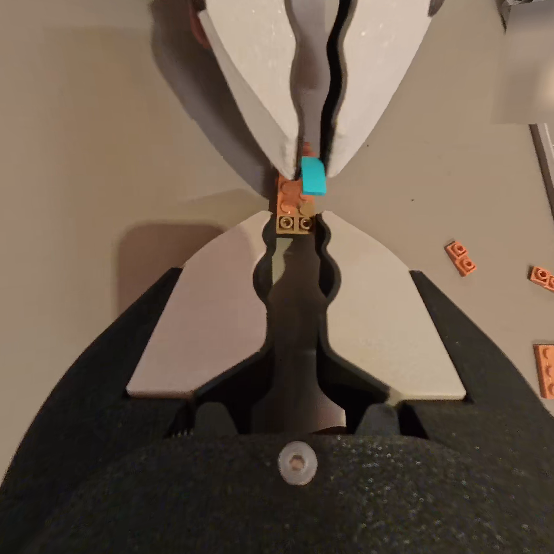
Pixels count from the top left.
How far from the camera would you say the surface at 502,291 is?
[A] 0.159 meters [B] 0.085 meters
[A]
Pick the nearer of the surface at 157,331 and the surface at 481,168.
[A] the surface at 481,168 [B] the surface at 157,331
[B]
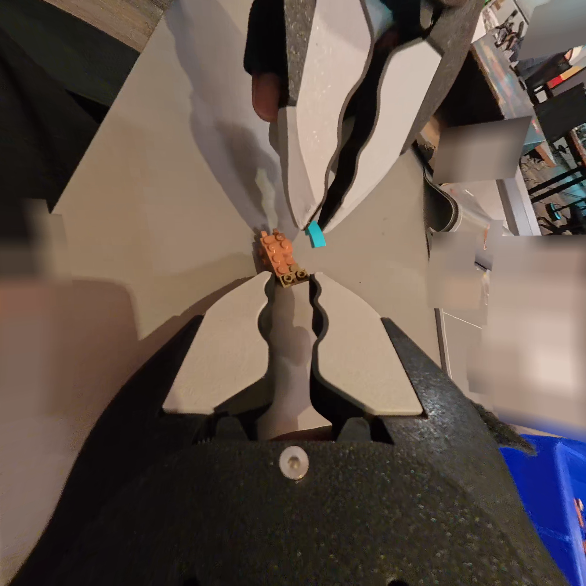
How far from the camera would you say the surface at 184,461 is?
[A] 0.049 meters [B] 0.072 meters
[A]
Pick the nearer of the surface at 383,306 and the surface at 431,95.
[A] the surface at 431,95 [B] the surface at 383,306
[A]
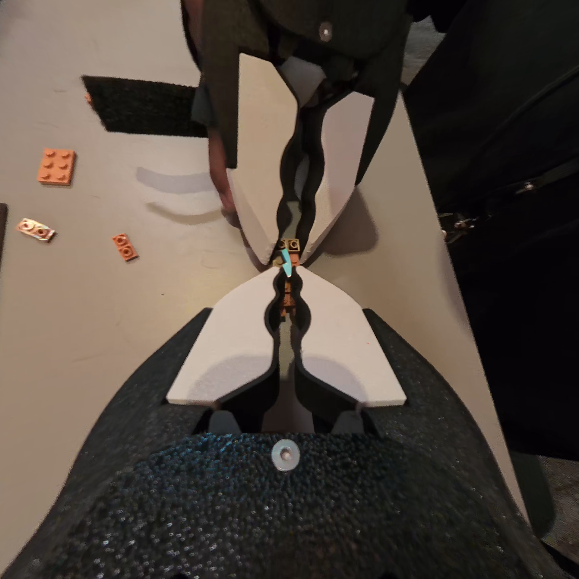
How far from the camera would you say the surface at 46,445 is?
[A] 0.121 meters [B] 0.050 meters [C] 0.078 meters [D] 0.187 meters
[A]
Pick the nearer of the surface at 33,402 and the surface at 77,261.
[A] the surface at 77,261 [B] the surface at 33,402
[B]
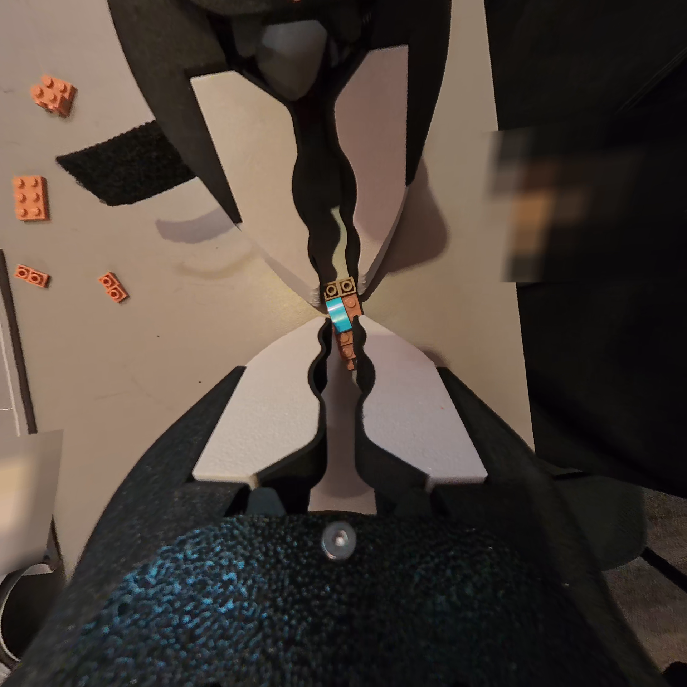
How far from the camera would you say the surface at 446,185 is?
[A] 0.041 meters [B] 0.164 meters [C] 0.082 meters
[B]
Pick the nearer of the surface at 334,212 and the surface at 376,461.
[A] the surface at 334,212 [B] the surface at 376,461
[B]
